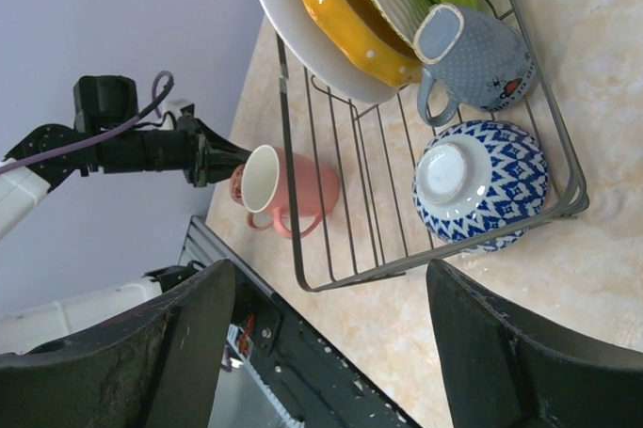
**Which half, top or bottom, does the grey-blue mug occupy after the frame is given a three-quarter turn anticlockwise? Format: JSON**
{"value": "bottom"}

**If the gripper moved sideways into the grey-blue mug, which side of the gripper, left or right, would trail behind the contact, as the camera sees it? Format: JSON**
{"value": "left"}

